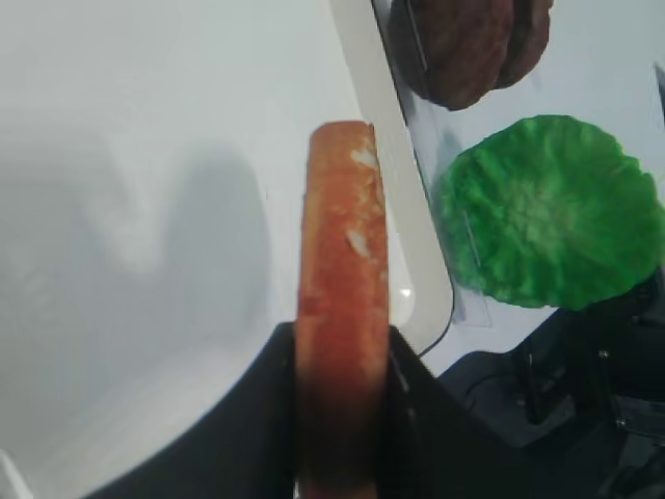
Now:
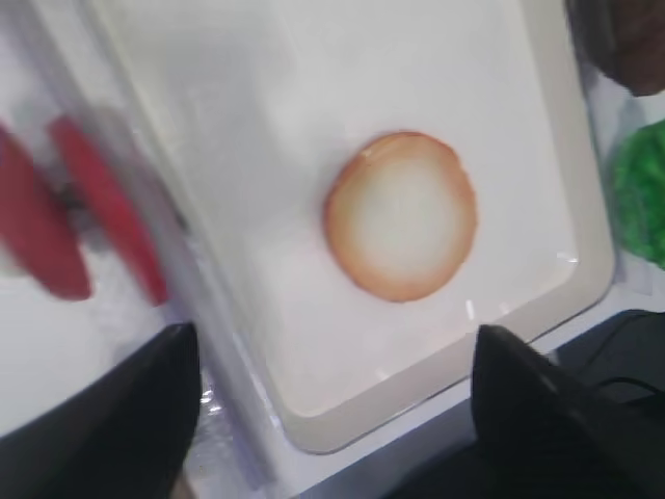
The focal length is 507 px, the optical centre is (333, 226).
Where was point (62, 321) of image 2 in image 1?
out of view
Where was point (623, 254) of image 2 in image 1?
[459, 289]
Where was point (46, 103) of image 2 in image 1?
out of view
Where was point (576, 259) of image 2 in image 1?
[411, 292]
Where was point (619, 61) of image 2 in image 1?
[432, 78]
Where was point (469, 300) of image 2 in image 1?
hidden
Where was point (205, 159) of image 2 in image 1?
out of view
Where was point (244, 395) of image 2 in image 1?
out of view
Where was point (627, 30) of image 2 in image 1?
[436, 44]
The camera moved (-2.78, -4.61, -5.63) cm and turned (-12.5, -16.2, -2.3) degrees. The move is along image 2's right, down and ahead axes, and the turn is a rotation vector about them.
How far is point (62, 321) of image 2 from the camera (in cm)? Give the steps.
Same point in image 1: out of view, so can't triangulate
Estimated depth ≈ 25.0 cm
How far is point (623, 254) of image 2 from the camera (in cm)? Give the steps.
Same point in image 1: (459, 289)
Lens distortion: small
Corrected for the turn = (459, 289) rotated by (12.5, 16.2, 2.3) degrees = (626, 187)
Parallax in y = 187 - 254 = -67 px
Pixels from centre = 187 - 226 = -39 px
Depth = (focal length * move down - pixels from centre * move ahead) / parallax = (507 * (-4.61) - (-39) * (-5.63)) / (-67) = (-2337.27 - 219.57) / (-67) = -2556.84 / (-67) = 38.2 cm
